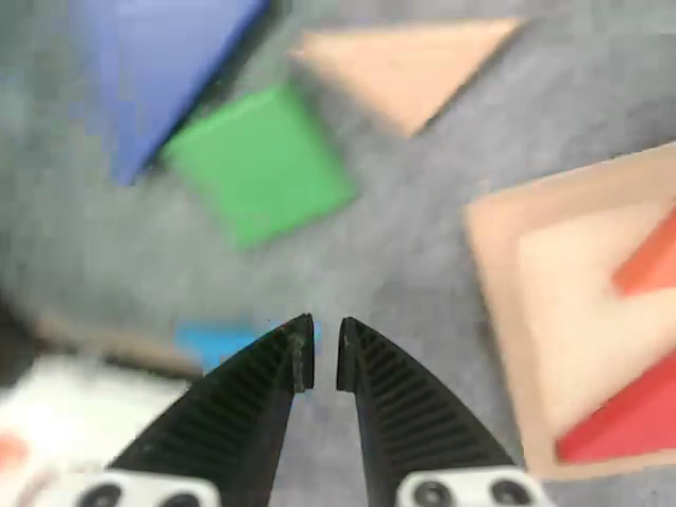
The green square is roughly 3.6 cm across.
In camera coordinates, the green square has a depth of 12.1 cm.
